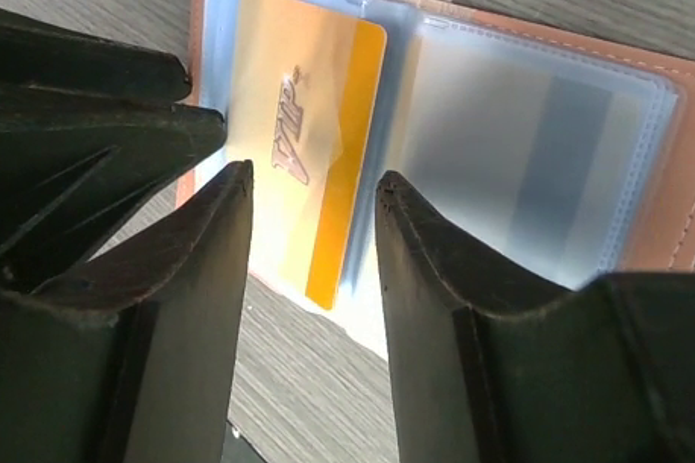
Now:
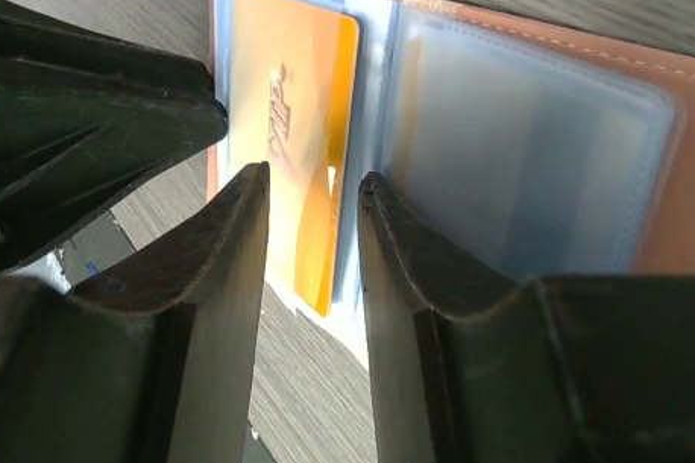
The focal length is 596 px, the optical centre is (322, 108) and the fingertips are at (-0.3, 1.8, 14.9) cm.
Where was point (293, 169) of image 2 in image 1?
[304, 169]
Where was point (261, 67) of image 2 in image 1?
[269, 70]
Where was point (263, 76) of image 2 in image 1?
[271, 79]
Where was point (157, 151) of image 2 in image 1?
[162, 167]
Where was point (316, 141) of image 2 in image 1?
[330, 142]
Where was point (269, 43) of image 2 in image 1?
[280, 45]
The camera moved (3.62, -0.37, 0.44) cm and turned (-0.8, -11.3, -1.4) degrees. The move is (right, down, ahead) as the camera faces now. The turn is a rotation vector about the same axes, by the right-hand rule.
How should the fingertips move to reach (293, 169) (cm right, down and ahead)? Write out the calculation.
Same point in image 1: (304, 169)
Lens distortion: small
Without the rotation = (304, 169) rotated by (0.8, 11.3, 1.4) degrees = (421, 162)
Shift in x = 421 - 293 = 128 px
Pixels from centre = 421 - 322 = 99 px
Depth = (focal length * move right - pixels from centre * move ahead) / shift = (596 * 3.62 - 99 * 0.44) / 128 = (2157.52 - 43.56) / 128 = 2113.96 / 128 = 16.5 cm
Right of the camera = (x - centre x) * depth / focal length = (293 - 322) * 16.5 / 596 = -0.8 cm
Down from the camera = (y - centre y) * depth / focal length = (169 - 108) * 16.5 / 596 = 1.7 cm
From the fingertips = (right, down, depth) - fingertips = (-0.8, 1.7, 16.5) - (-0.3, 1.8, 14.9) = (-0.5, -0.1, 1.6) cm
Between the fingers? maybe
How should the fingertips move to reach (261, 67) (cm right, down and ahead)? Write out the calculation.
Same point in image 1: (269, 70)
Lens distortion: small
Without the rotation = (269, 70) rotated by (0.8, 11.3, 1.4) degrees = (388, 62)
Shift in x = 388 - 261 = 127 px
Pixels from centre = 388 - 322 = 66 px
Depth = (focal length * move right - pixels from centre * move ahead) / shift = (596 * 3.62 - 66 * 0.44) / 127 = (2157.52 - 29.04) / 127 = 2128.48 / 127 = 16.8 cm
Right of the camera = (x - centre x) * depth / focal length = (261 - 322) * 16.8 / 596 = -1.7 cm
Down from the camera = (y - centre y) * depth / focal length = (67 - 108) * 16.8 / 596 = -1.2 cm
From the fingertips = (right, down, depth) - fingertips = (-1.7, -1.2, 16.8) - (-0.3, 1.8, 14.9) = (-1.4, -3.0, 1.9) cm
Between the fingers? no
